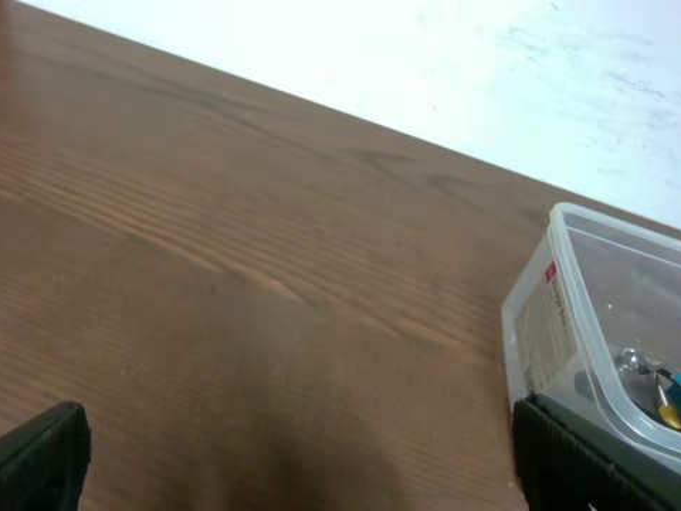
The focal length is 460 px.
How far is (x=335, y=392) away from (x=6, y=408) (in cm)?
17.5

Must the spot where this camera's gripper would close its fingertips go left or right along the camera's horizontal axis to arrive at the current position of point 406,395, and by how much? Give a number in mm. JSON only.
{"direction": "right", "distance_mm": 47}

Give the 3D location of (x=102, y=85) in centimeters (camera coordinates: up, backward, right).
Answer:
(18.5, -48.8, -26.0)

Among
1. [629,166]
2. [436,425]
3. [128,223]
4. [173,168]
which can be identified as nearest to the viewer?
[436,425]

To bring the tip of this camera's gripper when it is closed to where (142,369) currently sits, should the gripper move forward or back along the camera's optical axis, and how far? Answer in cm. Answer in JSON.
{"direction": "forward", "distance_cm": 16.1}

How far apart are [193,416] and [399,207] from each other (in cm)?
29.1

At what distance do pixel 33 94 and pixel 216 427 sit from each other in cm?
39.8

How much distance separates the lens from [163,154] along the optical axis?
0.423 metres

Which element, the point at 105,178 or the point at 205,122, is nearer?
the point at 105,178

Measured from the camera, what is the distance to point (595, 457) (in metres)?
0.070

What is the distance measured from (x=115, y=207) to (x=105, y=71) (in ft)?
0.850

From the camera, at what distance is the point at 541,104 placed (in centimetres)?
55.6

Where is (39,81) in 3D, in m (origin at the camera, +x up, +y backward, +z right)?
(0.180, -0.459, -0.313)

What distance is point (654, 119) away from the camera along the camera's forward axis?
21.41 inches

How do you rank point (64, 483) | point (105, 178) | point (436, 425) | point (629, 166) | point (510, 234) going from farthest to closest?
point (629, 166) > point (510, 234) > point (105, 178) > point (436, 425) > point (64, 483)

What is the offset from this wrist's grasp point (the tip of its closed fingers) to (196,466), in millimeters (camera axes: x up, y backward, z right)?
(-71, -131, -66)

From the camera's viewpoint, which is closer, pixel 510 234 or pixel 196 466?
pixel 196 466

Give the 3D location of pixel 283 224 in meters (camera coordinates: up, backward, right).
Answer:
(0.026, -0.392, -0.049)

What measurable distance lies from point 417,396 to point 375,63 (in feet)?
1.380

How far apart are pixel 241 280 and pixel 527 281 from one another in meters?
0.206

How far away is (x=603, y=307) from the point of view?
1.254 ft

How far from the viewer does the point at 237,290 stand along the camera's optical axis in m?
0.322

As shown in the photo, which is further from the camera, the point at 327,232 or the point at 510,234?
the point at 510,234

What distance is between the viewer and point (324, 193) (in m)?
0.446

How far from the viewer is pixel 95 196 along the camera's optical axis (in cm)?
35.3

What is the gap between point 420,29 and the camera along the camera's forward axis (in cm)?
53.1

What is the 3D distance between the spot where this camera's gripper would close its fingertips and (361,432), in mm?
186
